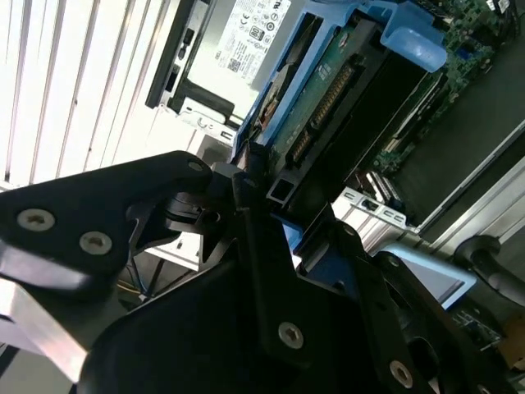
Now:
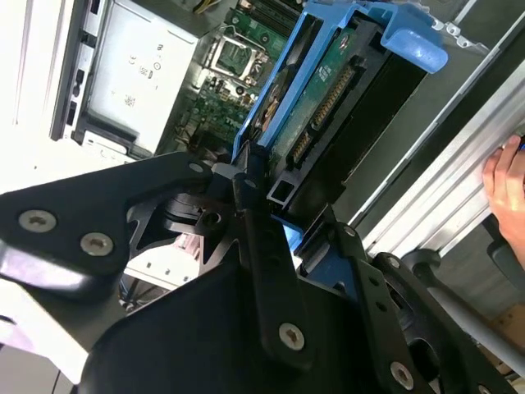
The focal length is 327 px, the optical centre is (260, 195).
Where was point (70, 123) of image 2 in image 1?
[169, 89]
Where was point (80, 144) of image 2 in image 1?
[177, 112]
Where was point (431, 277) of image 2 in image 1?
[493, 264]
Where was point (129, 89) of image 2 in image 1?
[235, 53]
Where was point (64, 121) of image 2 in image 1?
[163, 87]
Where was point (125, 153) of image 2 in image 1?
[224, 123]
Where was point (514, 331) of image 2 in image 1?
out of view
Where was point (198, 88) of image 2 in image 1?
hidden
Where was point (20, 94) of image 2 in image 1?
[82, 71]
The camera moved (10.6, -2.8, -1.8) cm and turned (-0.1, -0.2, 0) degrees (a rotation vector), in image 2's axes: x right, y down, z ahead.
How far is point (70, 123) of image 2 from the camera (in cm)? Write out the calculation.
Match in image 1: (169, 89)
Lens distortion: small
Without the rotation = (169, 89) rotated by (0.1, 0.2, 0) degrees = (170, 88)
Shift in x = 170 − 70 = 100 px
Pixels from centre = 170 − 260 = -90 px
Depth = (focal length × move right − pixels from centre × move ahead) / shift = (327 × 10.6 − (-90) × (-1.8)) / 100 = (3466.2 − 162) / 100 = 3304.2 / 100 = 33.0 cm
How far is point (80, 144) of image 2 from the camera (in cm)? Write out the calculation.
Match in image 1: (177, 112)
Lens distortion: small
Without the rotation = (177, 112) rotated by (0.1, 0.2, 0) degrees = (178, 111)
Shift in x = 178 − 80 = 98 px
Pixels from centre = 178 − 260 = -82 px
Depth = (focal length × move right − pixels from centre × move ahead) / shift = (327 × 10.6 − (-82) × (-1.8)) / 98 = (3466.2 − 147.6) / 98 = 3318.6 / 98 = 33.9 cm
